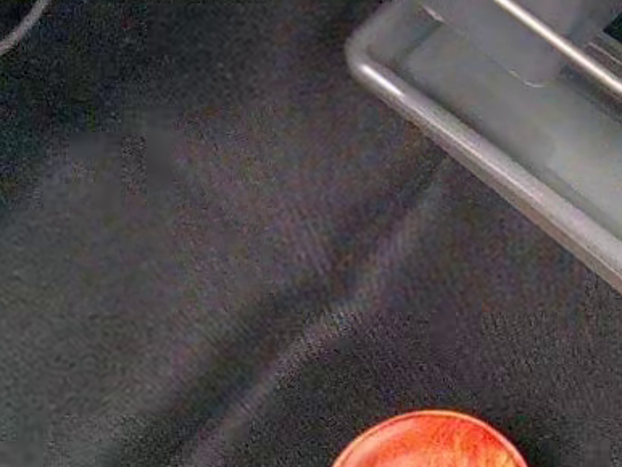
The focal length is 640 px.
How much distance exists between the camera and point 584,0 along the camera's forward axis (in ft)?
0.502

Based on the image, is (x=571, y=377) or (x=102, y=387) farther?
(x=102, y=387)

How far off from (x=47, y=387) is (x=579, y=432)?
0.174 m

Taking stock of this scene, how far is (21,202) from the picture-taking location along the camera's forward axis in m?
0.239

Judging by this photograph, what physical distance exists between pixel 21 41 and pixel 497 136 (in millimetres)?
185

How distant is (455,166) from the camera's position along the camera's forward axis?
8.85 inches

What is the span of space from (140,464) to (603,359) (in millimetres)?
153

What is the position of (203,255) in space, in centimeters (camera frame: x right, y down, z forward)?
(-3.7, 0.8, 22.5)

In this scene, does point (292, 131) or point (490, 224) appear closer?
point (490, 224)

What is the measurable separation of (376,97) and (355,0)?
45mm

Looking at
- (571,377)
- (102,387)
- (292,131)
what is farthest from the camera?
(292,131)

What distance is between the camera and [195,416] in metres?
0.207

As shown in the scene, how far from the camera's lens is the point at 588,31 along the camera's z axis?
0.172 metres

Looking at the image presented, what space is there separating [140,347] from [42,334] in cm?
3.5

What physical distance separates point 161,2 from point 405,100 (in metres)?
0.110

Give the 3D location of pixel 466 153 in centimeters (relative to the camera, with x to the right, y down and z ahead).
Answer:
(5.2, -2.7, 21.1)

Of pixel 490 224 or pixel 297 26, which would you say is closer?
pixel 490 224

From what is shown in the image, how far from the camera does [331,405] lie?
0.202 m

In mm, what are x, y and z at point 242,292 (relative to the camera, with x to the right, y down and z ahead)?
(-23, 20, 219)

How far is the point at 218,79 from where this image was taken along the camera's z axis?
0.815ft

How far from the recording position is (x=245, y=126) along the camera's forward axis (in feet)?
0.788

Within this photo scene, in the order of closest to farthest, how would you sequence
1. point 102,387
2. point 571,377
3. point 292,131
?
point 571,377
point 102,387
point 292,131

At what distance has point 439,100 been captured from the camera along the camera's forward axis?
0.225 m
